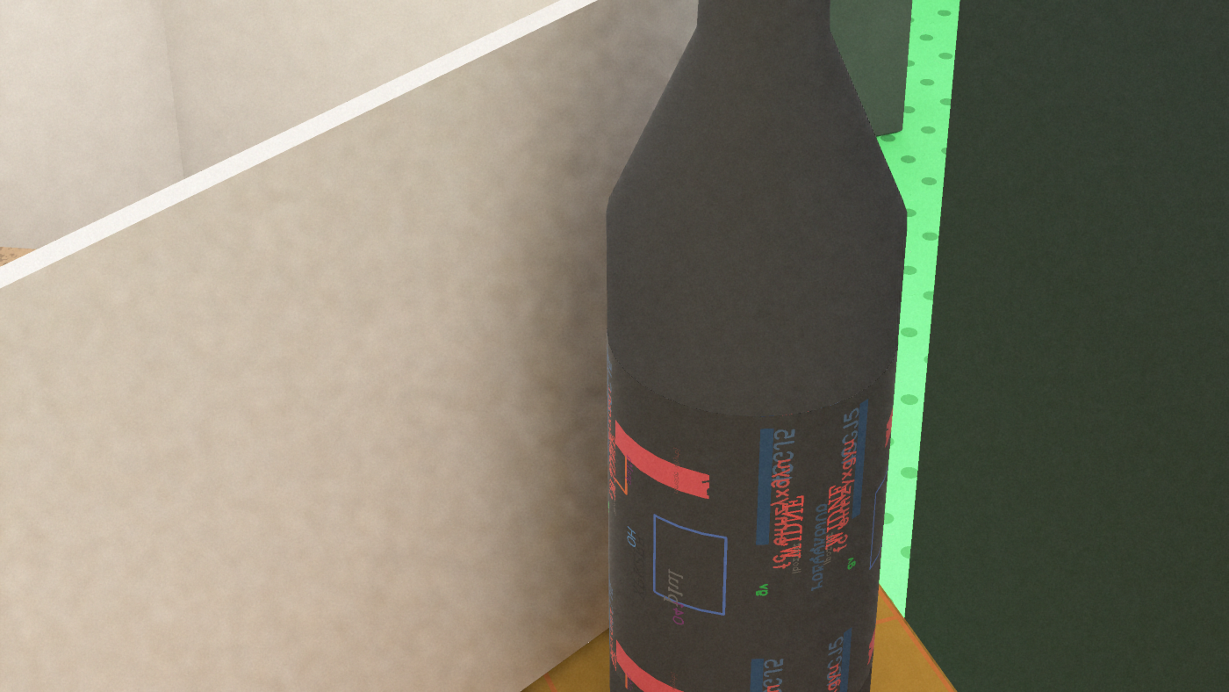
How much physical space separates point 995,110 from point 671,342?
665 mm

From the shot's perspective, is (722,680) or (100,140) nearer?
(722,680)

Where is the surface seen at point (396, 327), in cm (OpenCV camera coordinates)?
(-5.6, -0.5, 59.6)

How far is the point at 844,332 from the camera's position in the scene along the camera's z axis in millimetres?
567

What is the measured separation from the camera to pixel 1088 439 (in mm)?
1178

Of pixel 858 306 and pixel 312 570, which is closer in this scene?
pixel 858 306

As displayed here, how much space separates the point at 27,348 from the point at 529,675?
9.76 inches

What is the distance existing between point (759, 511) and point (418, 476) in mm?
97

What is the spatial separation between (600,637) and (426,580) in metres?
0.098

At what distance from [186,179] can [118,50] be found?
0.308m

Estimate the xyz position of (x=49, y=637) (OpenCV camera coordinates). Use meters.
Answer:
(-0.133, 0.069, 0.547)

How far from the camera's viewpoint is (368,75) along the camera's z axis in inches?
29.81

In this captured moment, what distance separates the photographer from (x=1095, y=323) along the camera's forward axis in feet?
3.760

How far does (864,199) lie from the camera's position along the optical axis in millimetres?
560

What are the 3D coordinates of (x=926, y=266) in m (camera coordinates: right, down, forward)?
(0.279, -0.071, 2.069)

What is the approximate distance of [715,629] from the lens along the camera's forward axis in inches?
24.28

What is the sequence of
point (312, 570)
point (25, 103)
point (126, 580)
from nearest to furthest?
1. point (126, 580)
2. point (312, 570)
3. point (25, 103)

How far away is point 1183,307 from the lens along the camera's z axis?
106.4 cm

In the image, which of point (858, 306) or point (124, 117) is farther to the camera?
point (124, 117)

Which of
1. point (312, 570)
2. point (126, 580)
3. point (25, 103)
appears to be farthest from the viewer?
point (25, 103)

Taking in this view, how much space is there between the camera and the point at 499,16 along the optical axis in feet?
2.286

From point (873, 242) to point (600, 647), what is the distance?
0.213 meters

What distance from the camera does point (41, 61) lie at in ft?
2.617
